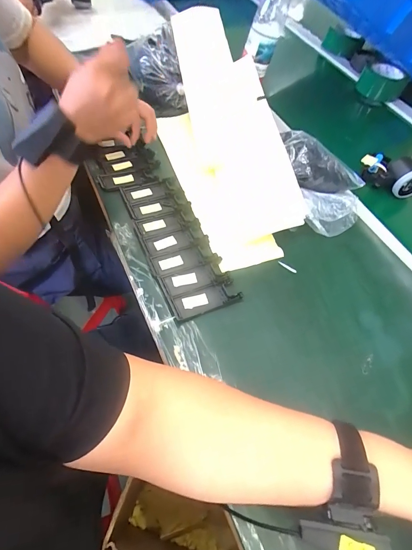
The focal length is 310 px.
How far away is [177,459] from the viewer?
273 millimetres

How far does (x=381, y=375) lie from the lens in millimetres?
414

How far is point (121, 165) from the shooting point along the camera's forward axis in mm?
578

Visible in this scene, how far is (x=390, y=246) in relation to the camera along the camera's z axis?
0.53 metres

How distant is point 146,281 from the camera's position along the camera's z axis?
0.45 meters

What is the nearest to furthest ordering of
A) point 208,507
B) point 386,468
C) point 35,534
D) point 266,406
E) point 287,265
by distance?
point 35,534, point 386,468, point 266,406, point 287,265, point 208,507

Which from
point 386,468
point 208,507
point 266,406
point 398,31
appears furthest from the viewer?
point 208,507

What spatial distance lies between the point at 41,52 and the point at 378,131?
827 mm

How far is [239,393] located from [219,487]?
0.281 feet

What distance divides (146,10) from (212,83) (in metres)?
0.44

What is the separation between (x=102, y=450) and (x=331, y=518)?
20.8 centimetres

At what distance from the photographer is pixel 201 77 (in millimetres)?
734

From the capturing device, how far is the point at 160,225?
51.2 cm

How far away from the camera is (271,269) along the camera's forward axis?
19.18 inches

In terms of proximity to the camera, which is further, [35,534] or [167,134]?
[167,134]

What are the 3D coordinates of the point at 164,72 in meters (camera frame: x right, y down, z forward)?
(-0.087, -0.421, 0.662)

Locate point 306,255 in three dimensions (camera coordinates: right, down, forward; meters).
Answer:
(0.160, -0.029, 0.502)

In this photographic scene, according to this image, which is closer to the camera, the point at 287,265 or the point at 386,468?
the point at 386,468

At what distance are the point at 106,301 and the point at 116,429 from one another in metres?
0.83

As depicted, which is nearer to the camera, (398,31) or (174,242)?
(174,242)

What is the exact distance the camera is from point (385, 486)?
9.93 inches

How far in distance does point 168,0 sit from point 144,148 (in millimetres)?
762

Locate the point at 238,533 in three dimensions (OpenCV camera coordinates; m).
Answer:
(0.033, 0.263, 0.302)
